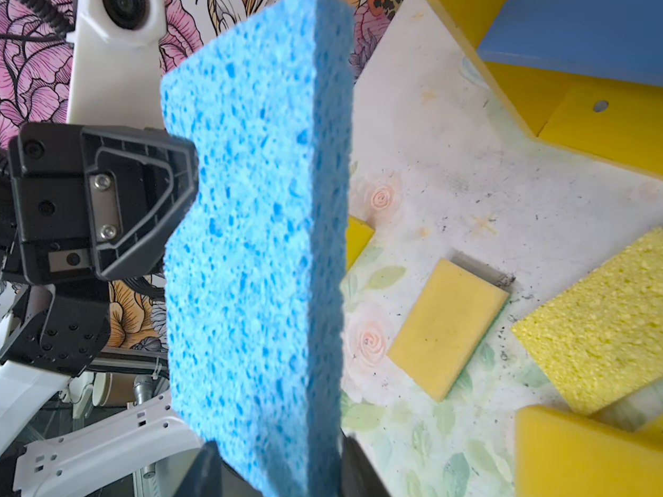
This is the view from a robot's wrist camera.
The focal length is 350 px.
Should the hand be moved left or right to match up with the small yellow sponge at (656, 310)? Answer in a sentence.
To reach the small yellow sponge at (656, 310), the hand has to go right.

Tell me the distance from the viewpoint to the small yellow sponge at (656, 310). Answer in a sentence.
The distance from the camera to the small yellow sponge at (656, 310) is 244 millimeters.

Give the fingertip-relative position of the blue sponge at (258, 96), gripper frame. Answer in a sentence.
My fingers reach the blue sponge at (258, 96) once I move 4 millimeters to the left, 81 millimeters up and 34 millimeters forward.

